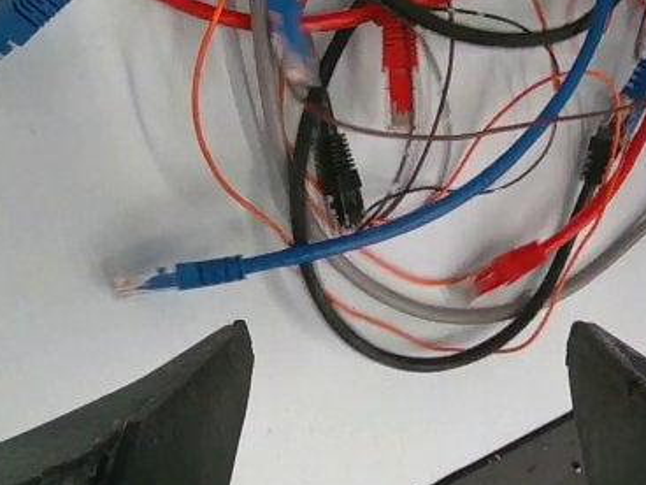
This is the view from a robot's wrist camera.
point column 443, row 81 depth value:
28.4 centimeters.
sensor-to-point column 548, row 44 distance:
29.3 centimeters.
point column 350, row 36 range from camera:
26.6 centimeters.
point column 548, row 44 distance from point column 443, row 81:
5.4 centimeters.
